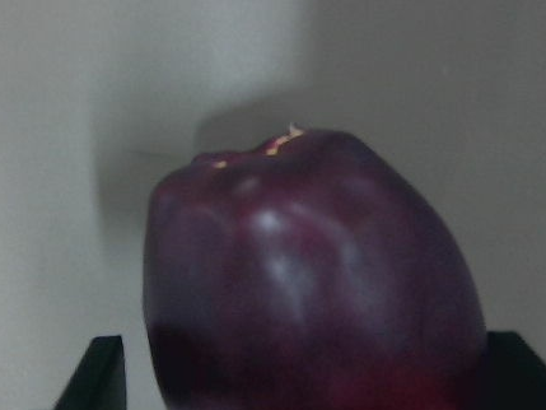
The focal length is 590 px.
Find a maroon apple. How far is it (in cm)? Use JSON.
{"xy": [312, 310], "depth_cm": 12.6}
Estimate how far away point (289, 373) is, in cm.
12.7
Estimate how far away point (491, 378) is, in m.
0.14
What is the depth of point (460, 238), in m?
0.17
